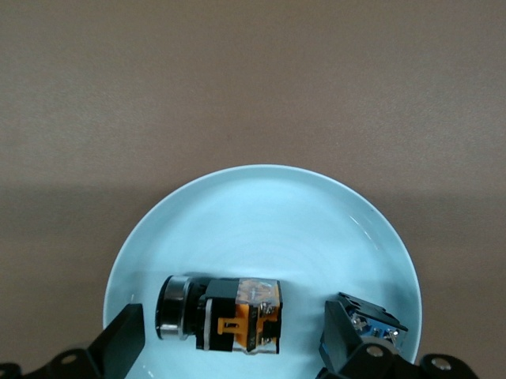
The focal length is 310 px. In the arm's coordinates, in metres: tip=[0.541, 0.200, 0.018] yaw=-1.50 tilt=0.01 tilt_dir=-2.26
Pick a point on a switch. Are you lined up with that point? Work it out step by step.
Switch: pixel (221, 314)
Spot straight below the gripper: (236, 308)
Offset right in the picture ≈ -0.007 m
Offset up in the picture ≈ 0.000 m
Picture right, in the arm's axes = (cos(yaw), sin(yaw)) = (cos(-1.50), sin(-1.50)) = (0.071, -0.997)
Picture up, in the arm's axes = (-sin(yaw), cos(yaw)) = (0.997, 0.071)
Move = offset right × picture right + offset up × picture up = -0.007 × (0.071, -0.997) + 0.000 × (0.997, 0.071) = (0.000, 0.007) m
Target = tip + move = (0.541, 0.200) + (0.000, 0.007) = (0.541, 0.207) m
Distance to move = √(0.000² + 0.007²) = 0.007 m
Lined up (within 0.02 m)? 0.007 < 0.02, so yes
